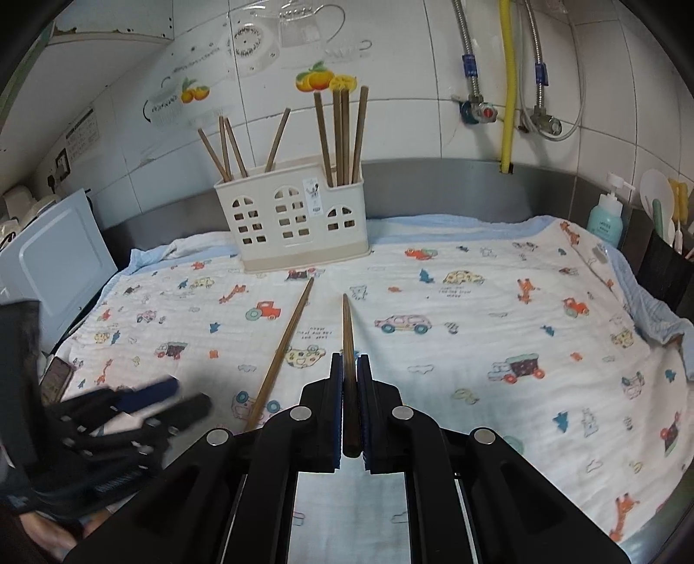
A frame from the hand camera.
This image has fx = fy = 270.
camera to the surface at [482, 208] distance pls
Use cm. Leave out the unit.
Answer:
42.4
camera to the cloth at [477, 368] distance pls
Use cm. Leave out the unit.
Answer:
20.8
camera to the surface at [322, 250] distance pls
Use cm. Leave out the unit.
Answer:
36.4
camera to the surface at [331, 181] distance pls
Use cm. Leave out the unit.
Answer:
30.3
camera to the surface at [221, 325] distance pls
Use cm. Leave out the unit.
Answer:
29.8
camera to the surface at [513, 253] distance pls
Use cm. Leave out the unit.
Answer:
33.8
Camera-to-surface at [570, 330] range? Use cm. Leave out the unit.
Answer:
21.3
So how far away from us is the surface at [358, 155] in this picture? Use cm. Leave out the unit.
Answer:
27.4
